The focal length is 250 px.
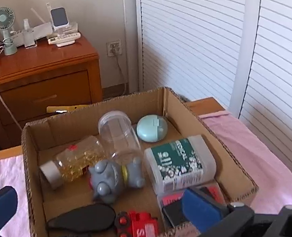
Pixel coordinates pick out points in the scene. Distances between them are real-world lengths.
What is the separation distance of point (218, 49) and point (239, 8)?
0.180 metres

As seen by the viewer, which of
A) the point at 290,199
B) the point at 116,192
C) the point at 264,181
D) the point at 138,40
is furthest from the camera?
the point at 138,40

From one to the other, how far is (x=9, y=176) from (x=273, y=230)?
40.0 cm

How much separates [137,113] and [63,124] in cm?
12.9

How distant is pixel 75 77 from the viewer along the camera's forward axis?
91.1cm

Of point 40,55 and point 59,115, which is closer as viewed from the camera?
point 59,115

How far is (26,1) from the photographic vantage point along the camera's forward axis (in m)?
0.993

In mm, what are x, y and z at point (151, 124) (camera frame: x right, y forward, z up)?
(8, 417, -9)

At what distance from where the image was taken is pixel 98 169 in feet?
1.006

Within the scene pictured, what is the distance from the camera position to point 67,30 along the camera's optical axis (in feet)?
3.366

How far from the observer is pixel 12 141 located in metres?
0.921

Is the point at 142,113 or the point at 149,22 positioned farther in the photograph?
the point at 149,22

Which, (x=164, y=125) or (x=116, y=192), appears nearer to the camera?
(x=116, y=192)

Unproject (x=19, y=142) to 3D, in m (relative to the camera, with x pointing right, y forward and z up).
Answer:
(-0.512, 0.938, -0.095)

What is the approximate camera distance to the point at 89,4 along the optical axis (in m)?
1.160

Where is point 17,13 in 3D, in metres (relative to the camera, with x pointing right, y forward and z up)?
(-0.576, 0.996, 0.502)

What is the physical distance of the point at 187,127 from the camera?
1.316ft

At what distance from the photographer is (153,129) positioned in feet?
1.337

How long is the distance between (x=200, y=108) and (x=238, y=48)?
0.316m

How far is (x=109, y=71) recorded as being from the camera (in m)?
1.425

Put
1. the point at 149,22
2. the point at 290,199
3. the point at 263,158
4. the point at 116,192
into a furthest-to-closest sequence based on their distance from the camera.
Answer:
the point at 149,22, the point at 263,158, the point at 290,199, the point at 116,192

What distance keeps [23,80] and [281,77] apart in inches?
31.62

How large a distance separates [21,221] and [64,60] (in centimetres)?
66.4
